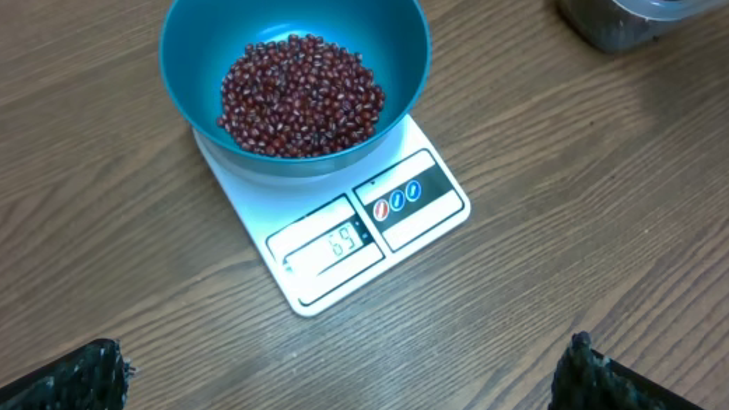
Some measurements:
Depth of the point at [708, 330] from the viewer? About 341 millimetres
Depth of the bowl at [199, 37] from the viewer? About 306 millimetres
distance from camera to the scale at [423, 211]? About 339 millimetres
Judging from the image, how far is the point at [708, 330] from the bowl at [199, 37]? About 423 millimetres
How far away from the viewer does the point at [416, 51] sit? About 303 millimetres
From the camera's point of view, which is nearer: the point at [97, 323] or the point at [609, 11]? The point at [97, 323]
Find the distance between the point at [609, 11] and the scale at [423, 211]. About 229 millimetres
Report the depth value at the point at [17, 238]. About 325 millimetres
